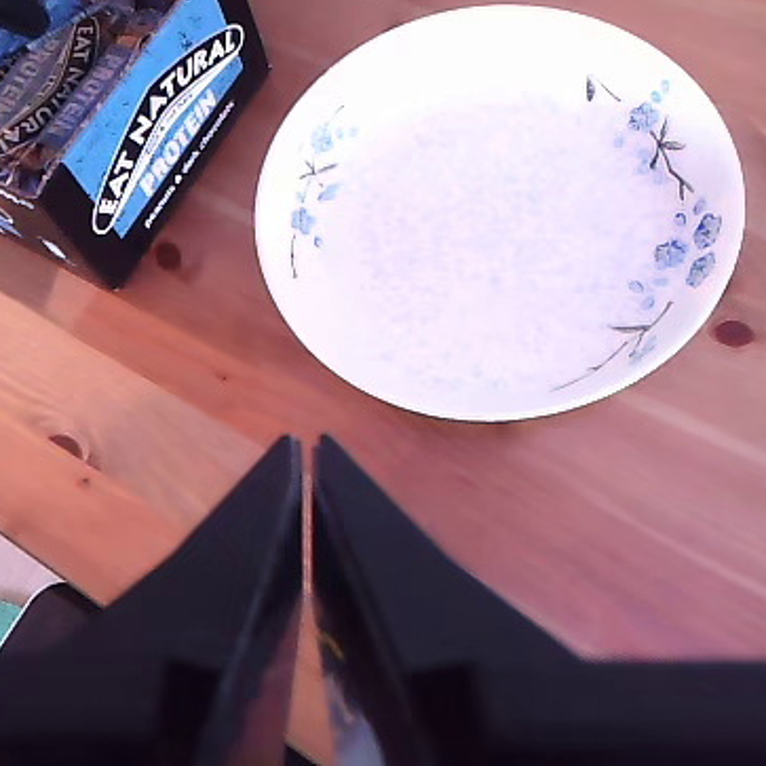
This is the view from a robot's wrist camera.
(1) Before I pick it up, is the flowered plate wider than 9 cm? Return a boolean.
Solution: True
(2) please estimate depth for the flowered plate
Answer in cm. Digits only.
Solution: 41.4
